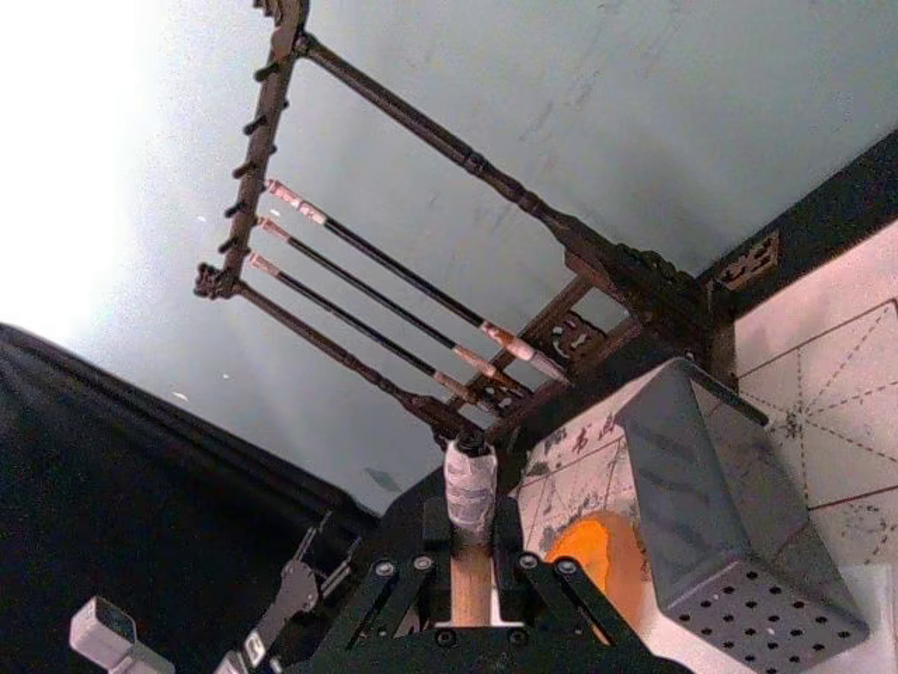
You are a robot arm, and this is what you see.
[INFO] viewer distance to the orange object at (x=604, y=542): 32.4 cm
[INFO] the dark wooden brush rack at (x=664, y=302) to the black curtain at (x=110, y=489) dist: 101.6 cm
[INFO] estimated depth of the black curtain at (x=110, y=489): 98.0 cm
